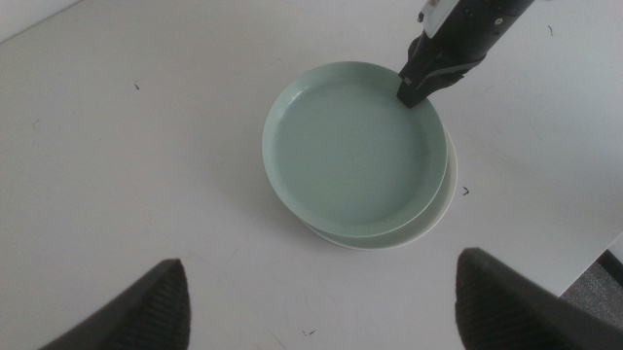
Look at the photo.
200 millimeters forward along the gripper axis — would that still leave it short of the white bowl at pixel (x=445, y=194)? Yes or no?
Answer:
yes
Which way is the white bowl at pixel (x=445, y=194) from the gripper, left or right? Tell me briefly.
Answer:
Looks like right.
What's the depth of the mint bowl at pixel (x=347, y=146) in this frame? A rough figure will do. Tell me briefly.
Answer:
I'd estimate 438 millimeters.
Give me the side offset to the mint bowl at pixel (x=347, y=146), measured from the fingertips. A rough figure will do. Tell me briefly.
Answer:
It comes to 32 millimeters right.
